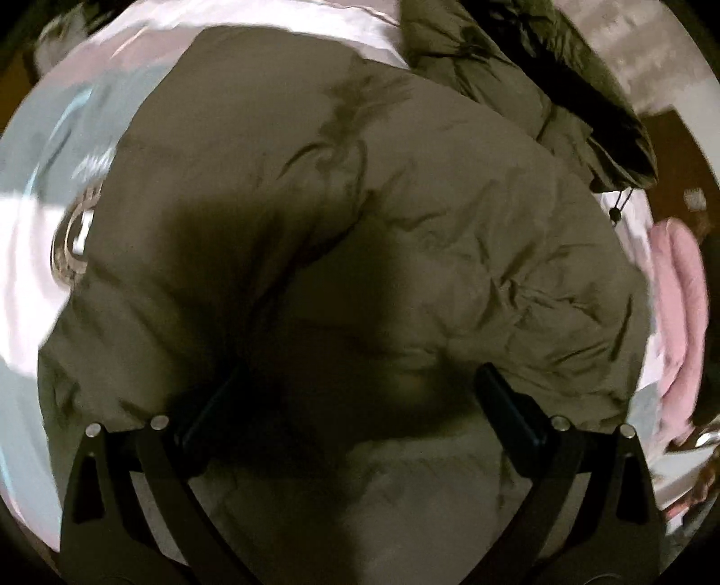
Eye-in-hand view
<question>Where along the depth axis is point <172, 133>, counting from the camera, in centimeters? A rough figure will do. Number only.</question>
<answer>11</answer>
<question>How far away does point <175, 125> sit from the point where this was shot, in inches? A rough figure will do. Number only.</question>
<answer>4</answer>
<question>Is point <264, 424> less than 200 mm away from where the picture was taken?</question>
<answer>yes</answer>
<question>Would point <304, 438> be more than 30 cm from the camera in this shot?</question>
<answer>no</answer>
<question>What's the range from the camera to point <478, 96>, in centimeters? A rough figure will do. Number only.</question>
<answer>19</answer>
